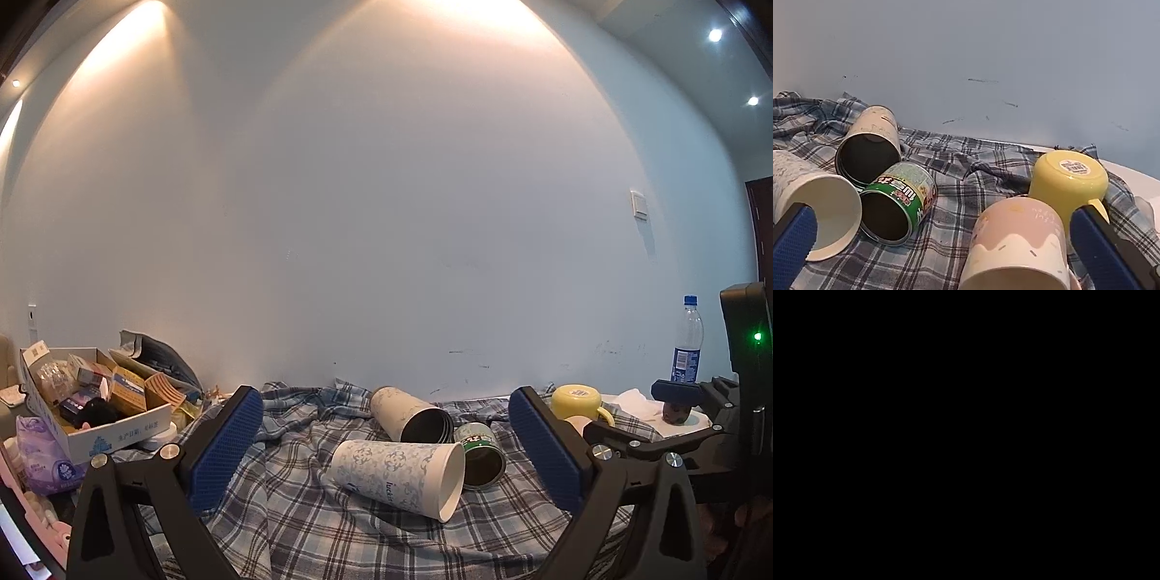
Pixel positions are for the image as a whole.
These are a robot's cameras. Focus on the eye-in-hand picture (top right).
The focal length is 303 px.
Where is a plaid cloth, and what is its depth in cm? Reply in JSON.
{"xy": [893, 287], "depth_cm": 23.4}
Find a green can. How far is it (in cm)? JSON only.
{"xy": [898, 201], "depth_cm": 26.4}
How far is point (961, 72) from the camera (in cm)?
54.5
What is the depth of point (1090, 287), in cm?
22.1
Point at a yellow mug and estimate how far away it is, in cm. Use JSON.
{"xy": [1070, 186], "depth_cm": 26.3}
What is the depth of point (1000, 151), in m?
0.46
